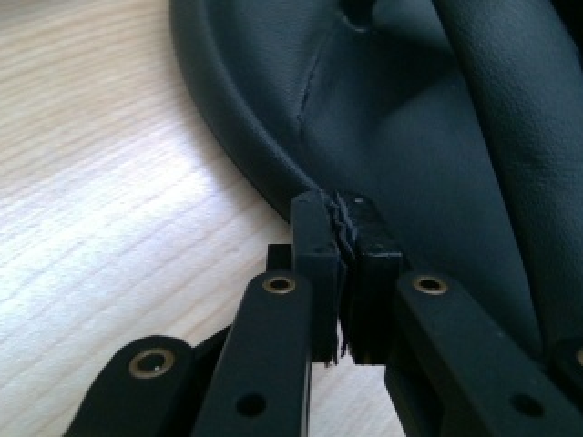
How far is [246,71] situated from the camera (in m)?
0.110

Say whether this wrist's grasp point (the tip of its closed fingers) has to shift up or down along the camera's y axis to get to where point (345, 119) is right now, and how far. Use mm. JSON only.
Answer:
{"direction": "up", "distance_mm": 33}

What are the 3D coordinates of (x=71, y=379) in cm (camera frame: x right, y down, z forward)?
(-5.6, 4.1, 10.0)

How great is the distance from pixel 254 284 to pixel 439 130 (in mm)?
103

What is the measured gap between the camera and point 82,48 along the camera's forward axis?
12.1 cm

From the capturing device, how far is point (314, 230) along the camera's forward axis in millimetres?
85

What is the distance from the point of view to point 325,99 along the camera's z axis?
12.2 cm

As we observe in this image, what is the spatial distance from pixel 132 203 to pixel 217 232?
0.026 m

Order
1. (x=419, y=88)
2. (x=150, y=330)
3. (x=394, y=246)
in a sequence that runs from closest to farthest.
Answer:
(x=394, y=246), (x=150, y=330), (x=419, y=88)

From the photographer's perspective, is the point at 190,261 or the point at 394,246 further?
the point at 190,261

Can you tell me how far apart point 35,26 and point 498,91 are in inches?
5.13

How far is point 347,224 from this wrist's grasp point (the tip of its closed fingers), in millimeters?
23

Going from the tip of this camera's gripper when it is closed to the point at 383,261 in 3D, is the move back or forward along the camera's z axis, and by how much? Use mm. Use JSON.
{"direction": "back", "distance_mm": 34}

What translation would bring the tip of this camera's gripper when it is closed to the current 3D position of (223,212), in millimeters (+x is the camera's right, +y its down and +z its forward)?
(-30, -4, 10)

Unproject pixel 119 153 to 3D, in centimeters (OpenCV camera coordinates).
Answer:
(-5.1, -1.9, 11.7)

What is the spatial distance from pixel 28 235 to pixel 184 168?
4.6 centimetres

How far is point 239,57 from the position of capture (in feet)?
0.396

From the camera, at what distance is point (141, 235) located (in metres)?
0.113

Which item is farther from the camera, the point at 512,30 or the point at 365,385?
the point at 365,385

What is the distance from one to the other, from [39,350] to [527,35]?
13.9 centimetres

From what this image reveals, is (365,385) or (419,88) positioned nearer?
(365,385)

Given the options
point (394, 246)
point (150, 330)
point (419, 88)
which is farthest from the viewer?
point (419, 88)

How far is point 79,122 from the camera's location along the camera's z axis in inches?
4.54

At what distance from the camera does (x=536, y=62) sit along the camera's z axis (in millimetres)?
88

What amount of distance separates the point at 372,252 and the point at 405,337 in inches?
0.68

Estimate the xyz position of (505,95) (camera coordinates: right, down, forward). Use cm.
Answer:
(4.6, -2.7, 8.6)

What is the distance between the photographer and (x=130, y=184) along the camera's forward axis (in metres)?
0.116
